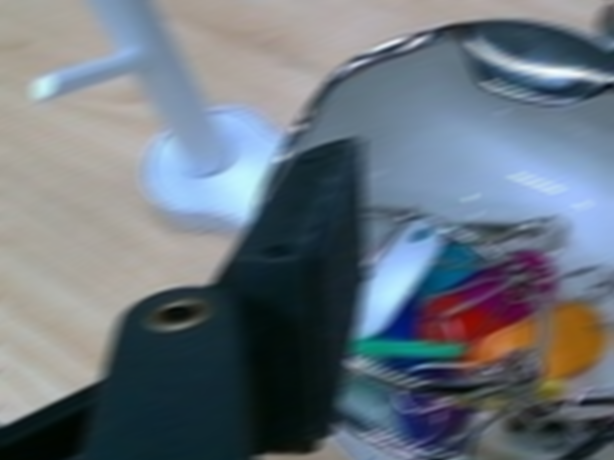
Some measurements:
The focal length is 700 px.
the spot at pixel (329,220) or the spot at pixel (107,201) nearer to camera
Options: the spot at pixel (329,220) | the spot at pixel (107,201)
the spot at pixel (329,220)
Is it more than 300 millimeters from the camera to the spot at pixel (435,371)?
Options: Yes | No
No
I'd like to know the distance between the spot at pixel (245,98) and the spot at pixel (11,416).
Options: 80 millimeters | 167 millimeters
167 millimeters
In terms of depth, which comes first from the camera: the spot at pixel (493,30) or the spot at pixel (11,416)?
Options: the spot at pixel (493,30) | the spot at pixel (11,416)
the spot at pixel (493,30)
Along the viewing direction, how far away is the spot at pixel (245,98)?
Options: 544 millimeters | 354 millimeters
354 millimeters
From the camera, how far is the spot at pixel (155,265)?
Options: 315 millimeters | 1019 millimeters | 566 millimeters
315 millimeters
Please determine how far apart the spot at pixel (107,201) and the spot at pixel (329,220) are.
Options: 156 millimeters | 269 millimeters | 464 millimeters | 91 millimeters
269 millimeters
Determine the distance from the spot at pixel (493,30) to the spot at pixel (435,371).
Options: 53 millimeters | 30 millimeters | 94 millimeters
94 millimeters
